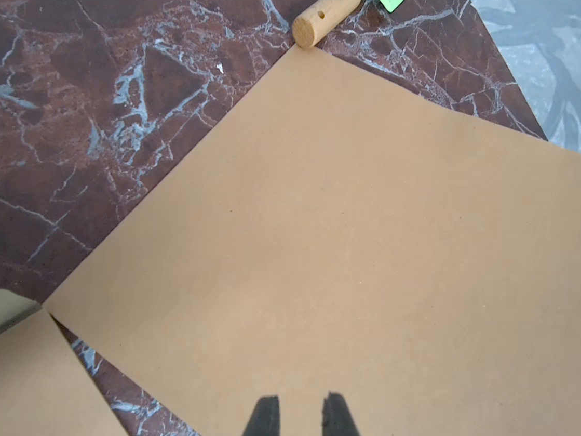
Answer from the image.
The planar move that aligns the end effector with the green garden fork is 1.9 cm right and 9.6 cm up.
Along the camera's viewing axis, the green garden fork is 26.5 cm out.
